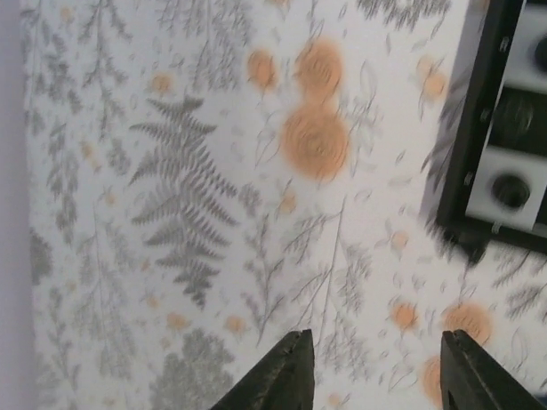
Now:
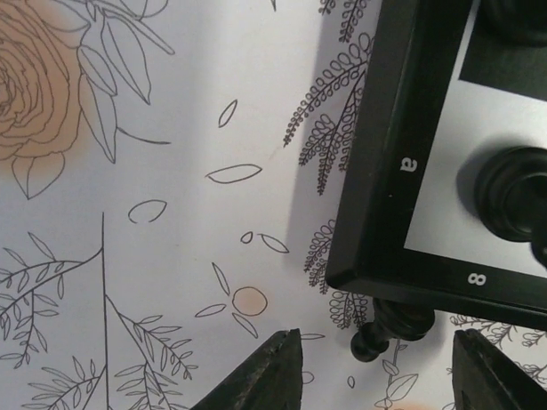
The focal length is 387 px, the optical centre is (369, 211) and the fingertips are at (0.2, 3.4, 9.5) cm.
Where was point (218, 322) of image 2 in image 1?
[384, 248]
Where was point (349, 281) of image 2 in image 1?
[443, 230]
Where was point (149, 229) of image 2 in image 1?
[362, 203]
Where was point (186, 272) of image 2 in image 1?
[374, 223]
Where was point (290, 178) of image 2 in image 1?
[423, 184]
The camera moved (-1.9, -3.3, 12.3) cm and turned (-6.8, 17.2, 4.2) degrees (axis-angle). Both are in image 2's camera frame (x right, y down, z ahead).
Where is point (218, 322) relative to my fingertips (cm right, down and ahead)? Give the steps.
Match in image 1: (384, 248)
Lens distortion: small
Without the rotation = (384, 248) rotated by (6.8, -17.2, -4.2) degrees = (267, 205)
Parallax in y = 205 - 322 = -117 px
Pixels from centre = 205 - 211 = -6 px
Depth = (focal length * move down - pixels from centre * move ahead) / parallax = (387 * (-3.3) - (-6) * 12.3) / (-117) = (-1277.1 - (-73.8)) / (-117) = -1203.3 / (-117) = 10.3 cm
Right of the camera = (x - centre x) * depth / focal length = (218 - 369) * 10.3 / 387 = -4.0 cm
Down from the camera = (y - centre y) * depth / focal length = (322 - 211) * 10.3 / 387 = 3.0 cm
Offset = (right, down, depth) - fingertips = (-4.0, 3.0, 10.3) - (0.2, 3.4, 9.5) = (-4.2, -0.4, 0.8) cm
If I closed now, would that point be between the fingertips? maybe
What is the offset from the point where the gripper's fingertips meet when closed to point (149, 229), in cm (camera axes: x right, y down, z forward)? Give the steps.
Match in image 1: (362, 203)
Lens distortion: small
Without the rotation = (362, 203) rotated by (6.8, -17.2, -4.2) degrees = (238, 160)
Parallax in x = 238 - 149 = 89 px
Pixels from centre = 238 - 369 = -131 px
Depth = (focal length * move right - pixels from centre * move ahead) / parallax = (387 * (-1.9) - (-131) * 12.3) / 89 = (-735.3 - (-1611.3)) / 89 = 876 / 89 = 9.8 cm
Right of the camera = (x - centre x) * depth / focal length = (149 - 369) * 9.8 / 387 = -5.6 cm
Down from the camera = (y - centre y) * depth / focal length = (229 - 211) * 9.8 / 387 = 0.5 cm
Offset = (right, down, depth) - fingertips = (-5.6, 0.5, 9.8) - (0.2, 3.4, 9.5) = (-5.8, -2.9, 0.3) cm
If I closed now, would that point be between the fingertips? no
